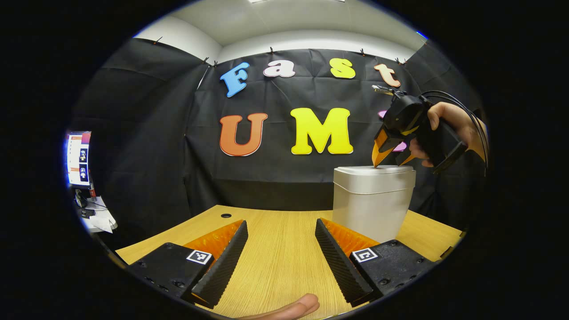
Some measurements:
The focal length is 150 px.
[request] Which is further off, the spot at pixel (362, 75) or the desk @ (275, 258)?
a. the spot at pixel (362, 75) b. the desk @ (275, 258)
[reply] a
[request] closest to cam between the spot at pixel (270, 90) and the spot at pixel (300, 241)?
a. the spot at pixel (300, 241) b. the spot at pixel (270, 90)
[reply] a
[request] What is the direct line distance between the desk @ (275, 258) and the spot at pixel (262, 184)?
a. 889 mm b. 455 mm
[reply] b
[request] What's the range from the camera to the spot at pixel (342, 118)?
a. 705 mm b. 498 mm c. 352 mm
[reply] a
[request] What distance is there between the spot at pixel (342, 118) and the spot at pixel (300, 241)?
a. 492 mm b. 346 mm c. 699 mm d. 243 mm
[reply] c
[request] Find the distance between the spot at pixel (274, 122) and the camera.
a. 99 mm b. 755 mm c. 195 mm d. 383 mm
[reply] b
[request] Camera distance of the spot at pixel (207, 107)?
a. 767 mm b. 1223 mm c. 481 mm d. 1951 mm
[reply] a
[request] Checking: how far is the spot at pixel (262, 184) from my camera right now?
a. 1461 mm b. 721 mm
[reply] b
